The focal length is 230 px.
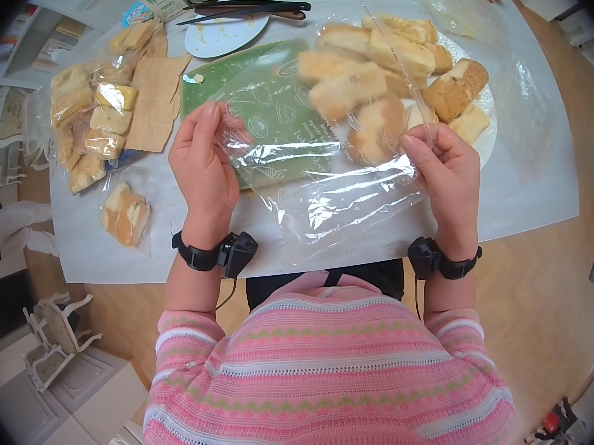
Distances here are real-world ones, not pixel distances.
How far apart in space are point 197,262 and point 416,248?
0.27 metres

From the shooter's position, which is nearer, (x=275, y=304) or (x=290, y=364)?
(x=290, y=364)

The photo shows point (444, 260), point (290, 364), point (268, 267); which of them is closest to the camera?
point (290, 364)

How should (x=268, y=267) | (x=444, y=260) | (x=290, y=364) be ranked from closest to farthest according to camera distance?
(x=290, y=364) < (x=444, y=260) < (x=268, y=267)

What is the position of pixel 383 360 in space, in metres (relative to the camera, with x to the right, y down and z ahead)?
(0.080, 0.128, 0.179)

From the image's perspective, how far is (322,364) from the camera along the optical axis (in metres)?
0.18

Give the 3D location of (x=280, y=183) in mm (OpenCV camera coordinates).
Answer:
(-17, -40, 237)

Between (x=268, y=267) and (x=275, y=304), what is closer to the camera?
(x=275, y=304)

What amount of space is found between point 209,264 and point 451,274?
12.30 inches

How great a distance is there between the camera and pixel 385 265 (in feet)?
1.69

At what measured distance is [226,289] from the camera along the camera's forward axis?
45.15 inches

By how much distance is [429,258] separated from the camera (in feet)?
0.84

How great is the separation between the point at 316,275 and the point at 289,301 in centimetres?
18.5

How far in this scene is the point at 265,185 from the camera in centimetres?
23.5

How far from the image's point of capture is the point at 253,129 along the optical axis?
210mm

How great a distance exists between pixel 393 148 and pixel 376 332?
18.6 cm

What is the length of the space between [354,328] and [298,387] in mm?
86

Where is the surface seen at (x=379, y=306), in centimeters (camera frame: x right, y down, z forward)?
(9.2, 9.3, 23.6)

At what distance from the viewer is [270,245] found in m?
0.36

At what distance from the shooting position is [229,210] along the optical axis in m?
0.25

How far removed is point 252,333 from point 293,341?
0.05 meters

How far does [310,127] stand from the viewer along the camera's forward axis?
208 mm
